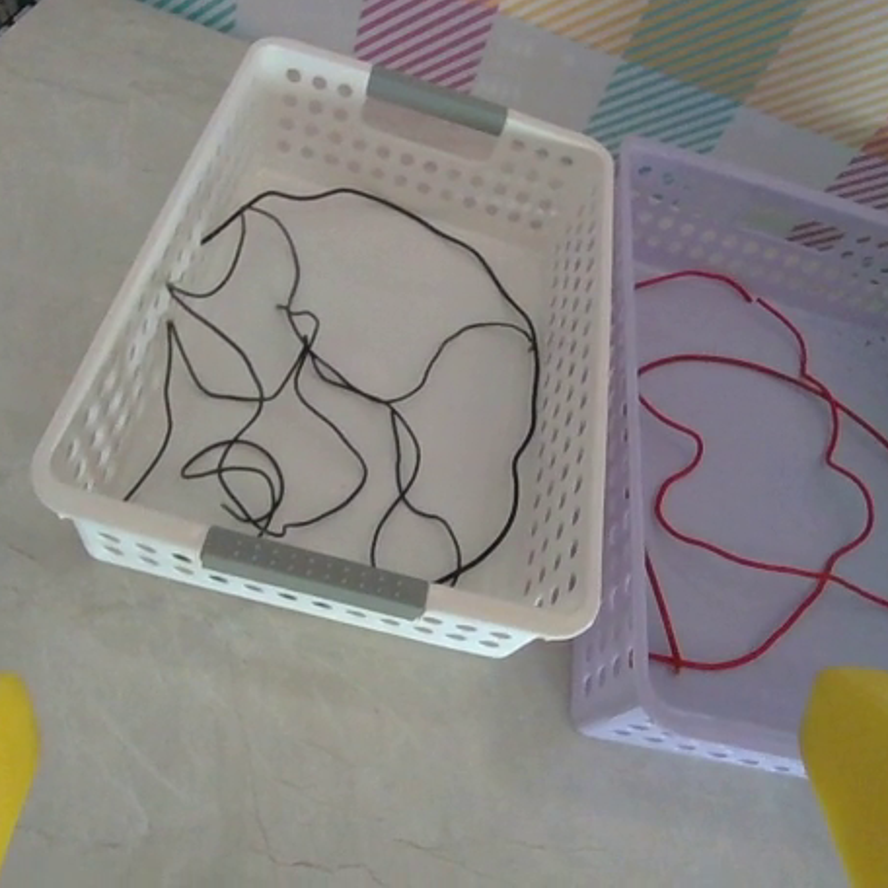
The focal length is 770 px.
**Is the grey studded bar at pixel column 242, row 555 to the gripper's left or to its right?
Options: right | left**
left

**Across and up/down, how far is the white basket at pixel column 308, row 119 from where the TCP is pointing?
Options: 6.0cm to the left, 3.6cm up | 6.0cm to the right, 3.6cm down | 6.0cm to the right, 3.6cm up | 6.0cm to the left, 3.6cm down**
6.0cm to the left, 3.6cm up

**Checking: how far is the grey studded bar at pixel column 242, row 555 from my camera right now?
Options: 13.4cm | 6.8cm | 50.9cm | 26.1cm**
26.1cm

**Still short of the white basket at pixel column 308, row 119 after the jaws advance 76cm straight ahead?
Options: Yes | No**
No

